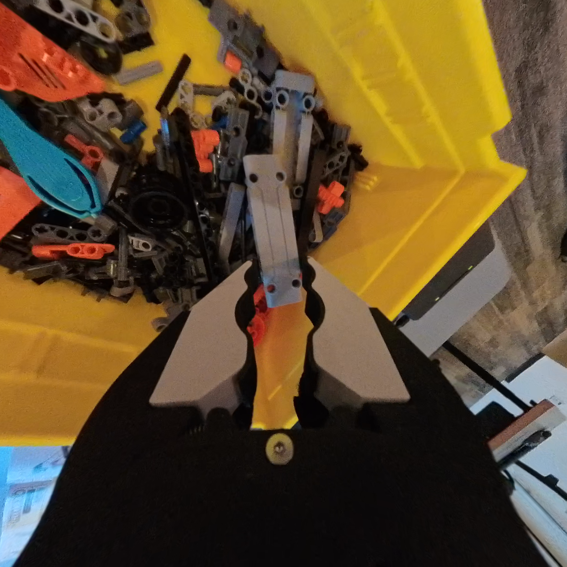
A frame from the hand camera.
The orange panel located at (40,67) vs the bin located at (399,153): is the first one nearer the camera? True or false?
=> true
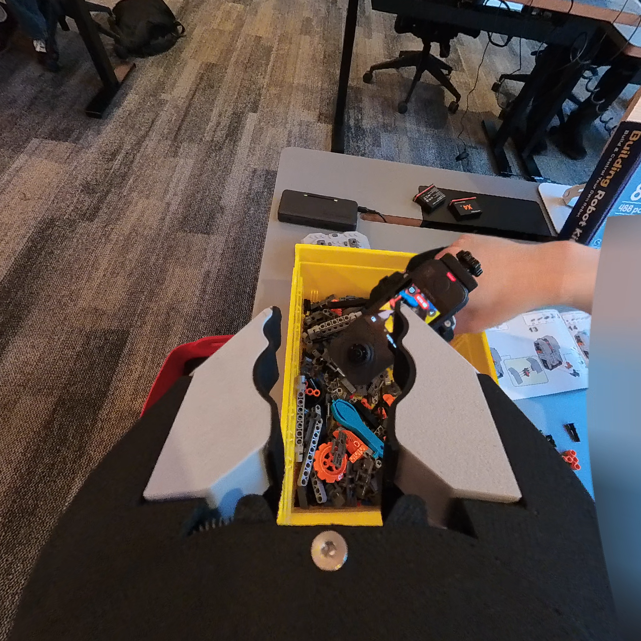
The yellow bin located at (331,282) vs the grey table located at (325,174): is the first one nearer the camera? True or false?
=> true
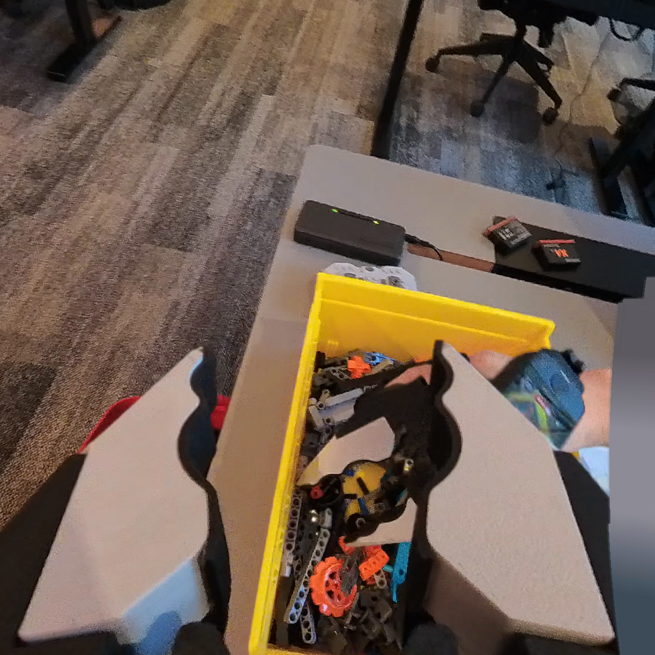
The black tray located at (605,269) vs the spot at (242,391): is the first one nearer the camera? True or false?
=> false
